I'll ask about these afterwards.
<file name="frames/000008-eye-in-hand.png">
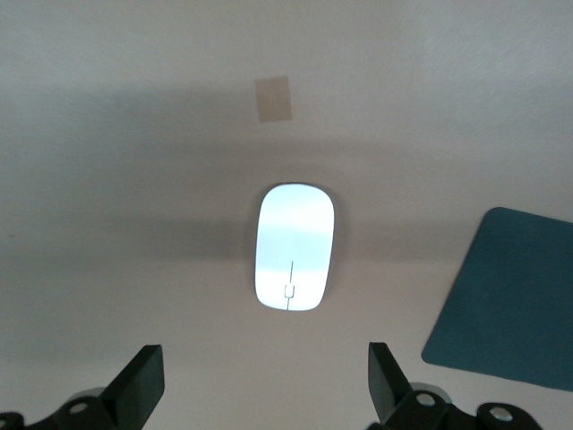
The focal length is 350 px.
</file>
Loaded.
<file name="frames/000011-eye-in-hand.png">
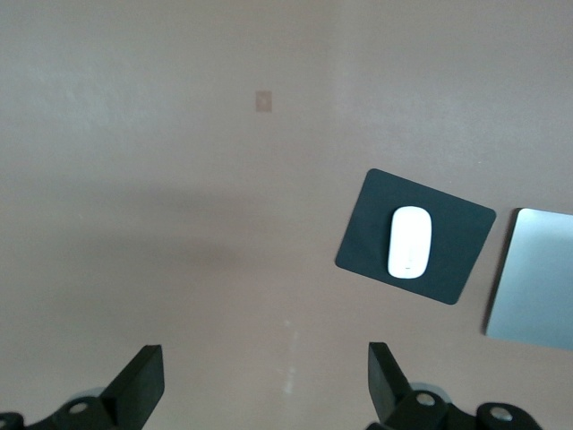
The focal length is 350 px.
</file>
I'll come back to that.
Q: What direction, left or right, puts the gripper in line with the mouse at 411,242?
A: right
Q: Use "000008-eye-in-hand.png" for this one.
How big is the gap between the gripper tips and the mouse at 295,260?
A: 11.8cm
